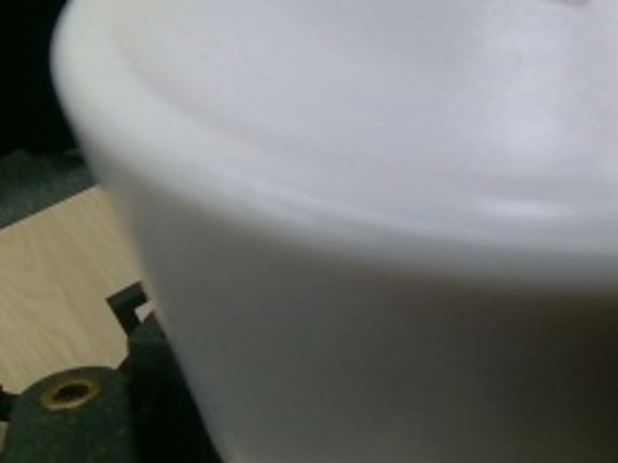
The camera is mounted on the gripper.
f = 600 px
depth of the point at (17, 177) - 139.3 cm
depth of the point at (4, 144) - 135.5 cm
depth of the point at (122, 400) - 7.7 cm
